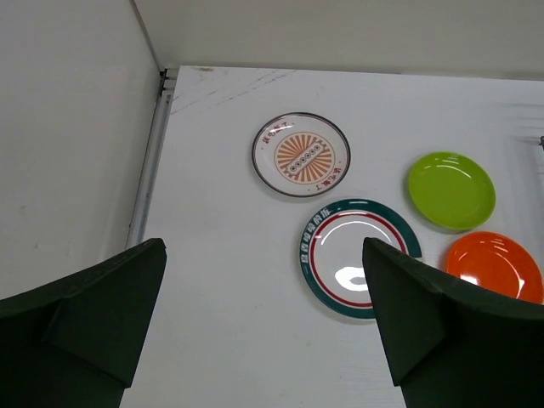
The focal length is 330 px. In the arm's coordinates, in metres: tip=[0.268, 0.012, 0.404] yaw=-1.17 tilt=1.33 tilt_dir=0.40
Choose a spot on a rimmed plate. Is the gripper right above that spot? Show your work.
Rimmed plate: pixel (335, 233)
Spot straight below the gripper: (269, 328)
Gap right in the image: about 0.110 m
Gap up in the image: about 0.150 m
Image right, in the arm's axes = (cos(yaw), sin(yaw)) = (cos(-1.17), sin(-1.17)) = (0.390, -0.921)
Image up, in the arm's axes = (-sin(yaw), cos(yaw)) = (0.921, 0.390)
Move = gap right * image right + gap up * image up = 0.110 * (0.390, -0.921) + 0.150 * (0.921, 0.390) = (0.181, -0.043) m
Target = tip + move = (0.268, 0.012) + (0.181, -0.043) = (0.449, -0.031) m
Distance to move = sqrt(0.181^2 + (-0.043)^2) = 0.186 m
Lined up (within 0.02 m)? 0.186 >= 0.02, so no
